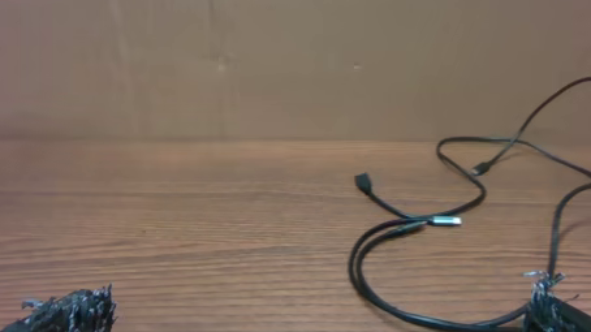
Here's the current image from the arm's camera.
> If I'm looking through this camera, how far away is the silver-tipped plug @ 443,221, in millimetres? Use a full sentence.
In camera coordinates, the silver-tipped plug @ 443,221 has a depth of 423 millimetres.
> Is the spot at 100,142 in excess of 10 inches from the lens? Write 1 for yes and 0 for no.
1
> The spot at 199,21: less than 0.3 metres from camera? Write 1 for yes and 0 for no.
0
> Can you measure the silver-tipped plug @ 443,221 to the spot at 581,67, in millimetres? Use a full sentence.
The silver-tipped plug @ 443,221 and the spot at 581,67 are 323 millimetres apart.
